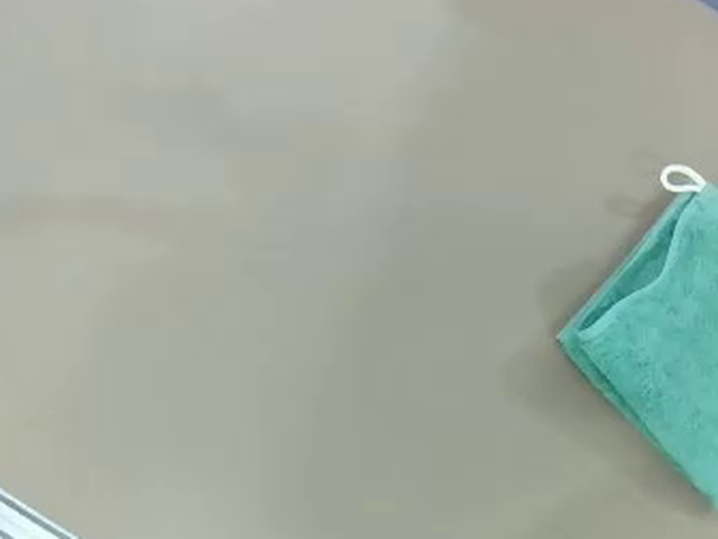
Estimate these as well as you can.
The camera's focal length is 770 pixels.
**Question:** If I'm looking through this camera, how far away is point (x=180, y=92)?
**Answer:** That's 56.5 cm.

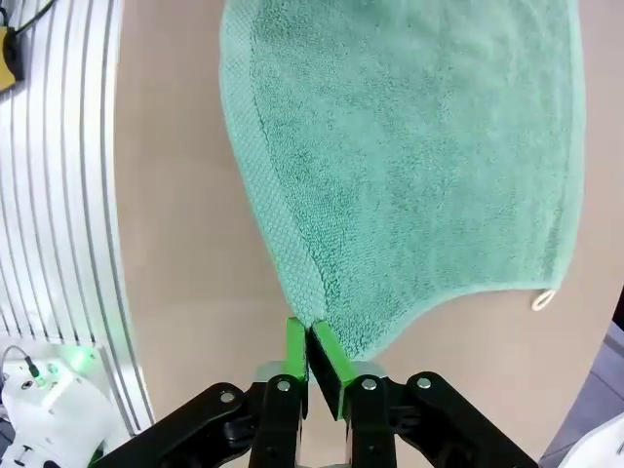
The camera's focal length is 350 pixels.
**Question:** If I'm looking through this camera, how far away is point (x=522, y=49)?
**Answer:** That's 23.7 cm.

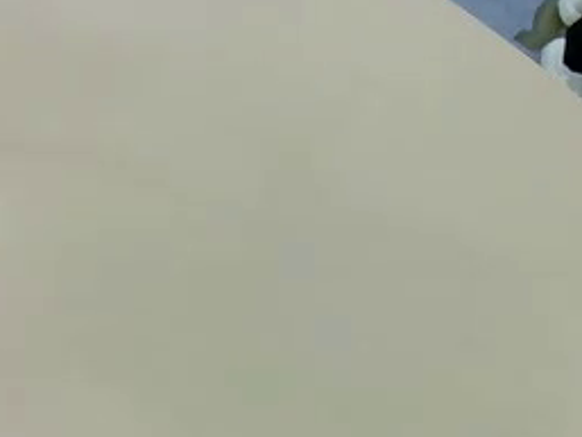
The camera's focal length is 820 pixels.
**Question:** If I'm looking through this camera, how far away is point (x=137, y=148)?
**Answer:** That's 67.2 cm.

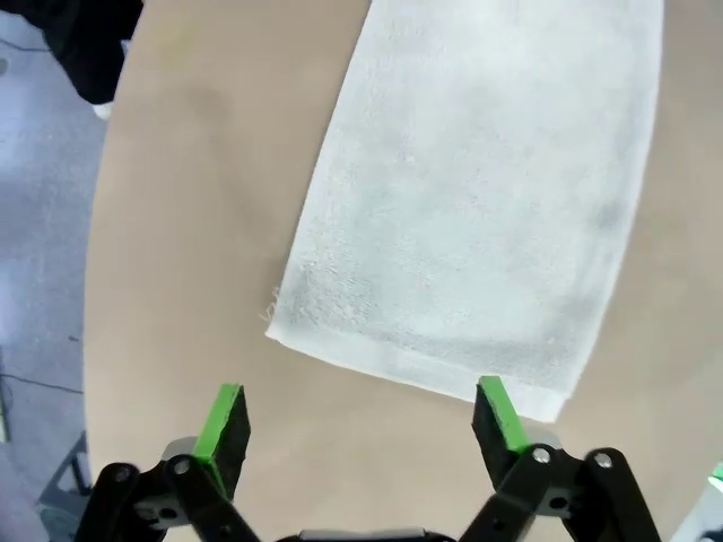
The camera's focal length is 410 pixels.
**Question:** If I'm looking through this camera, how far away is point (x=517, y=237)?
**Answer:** That's 22.9 cm.

